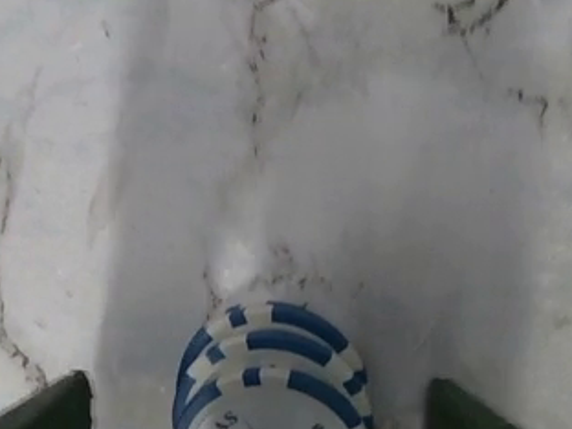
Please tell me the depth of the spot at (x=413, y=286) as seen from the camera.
0.144 m.
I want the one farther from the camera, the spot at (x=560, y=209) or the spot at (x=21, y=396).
The spot at (x=21, y=396).
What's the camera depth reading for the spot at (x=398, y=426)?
0.152 m.
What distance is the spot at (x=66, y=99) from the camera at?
0.143 m.
